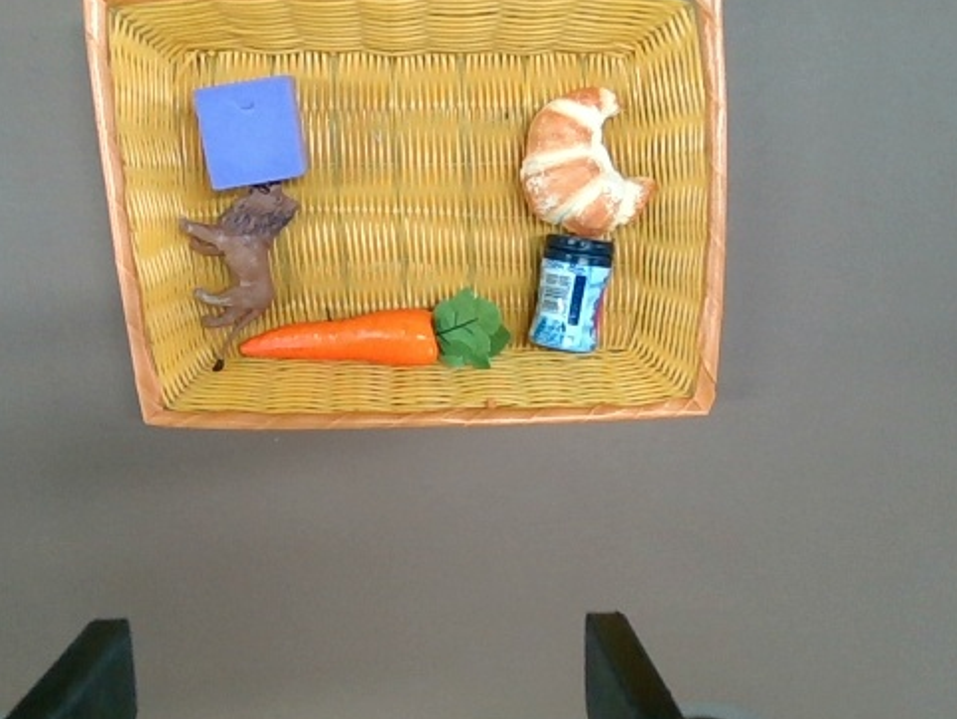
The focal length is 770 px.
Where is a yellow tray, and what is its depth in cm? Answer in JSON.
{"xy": [423, 74], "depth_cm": 53.2}
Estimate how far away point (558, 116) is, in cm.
51.1
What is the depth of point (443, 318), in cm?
54.2
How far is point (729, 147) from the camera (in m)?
0.551
